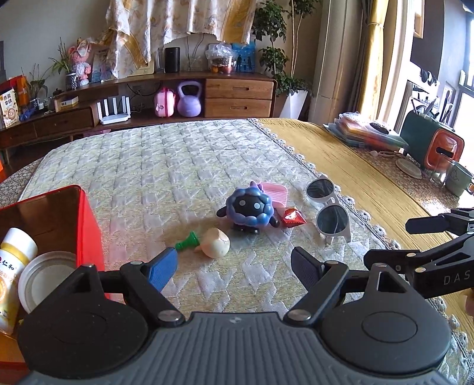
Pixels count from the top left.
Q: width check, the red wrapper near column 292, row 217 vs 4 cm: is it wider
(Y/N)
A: N
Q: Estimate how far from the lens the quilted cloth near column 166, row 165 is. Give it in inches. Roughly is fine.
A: Somewhere near 14 in.
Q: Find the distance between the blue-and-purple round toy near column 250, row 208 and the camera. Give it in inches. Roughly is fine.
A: Estimated at 9 in.
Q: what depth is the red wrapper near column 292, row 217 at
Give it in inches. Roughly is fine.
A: Looks like 9 in.
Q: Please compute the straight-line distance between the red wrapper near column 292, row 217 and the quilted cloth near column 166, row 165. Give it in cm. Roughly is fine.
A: 22 cm or so.
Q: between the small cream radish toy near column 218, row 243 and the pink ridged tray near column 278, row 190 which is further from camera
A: The pink ridged tray is farther.
